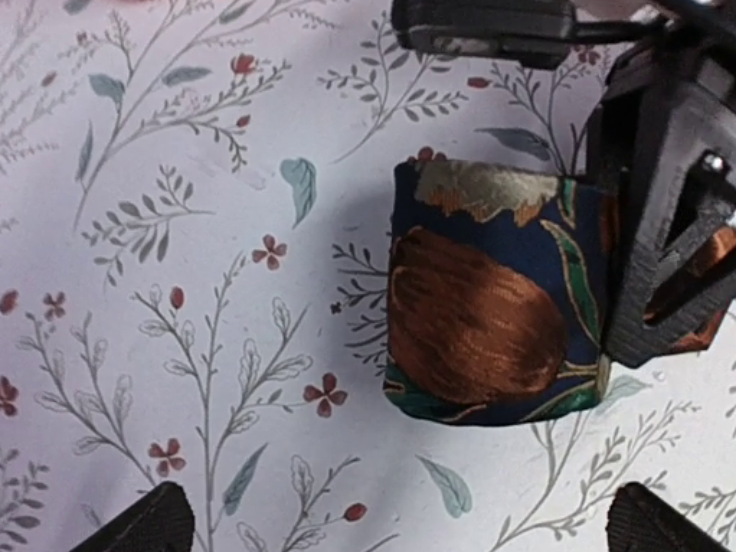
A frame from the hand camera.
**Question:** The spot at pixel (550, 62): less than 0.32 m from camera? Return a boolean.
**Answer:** true

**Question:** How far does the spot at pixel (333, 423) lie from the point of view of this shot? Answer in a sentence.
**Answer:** The camera is separated from the spot at pixel (333, 423) by 0.162 m.

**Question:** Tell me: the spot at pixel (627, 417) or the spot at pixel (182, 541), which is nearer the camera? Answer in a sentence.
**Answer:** For the spot at pixel (627, 417) versus the spot at pixel (182, 541), closer to the camera is the spot at pixel (182, 541).

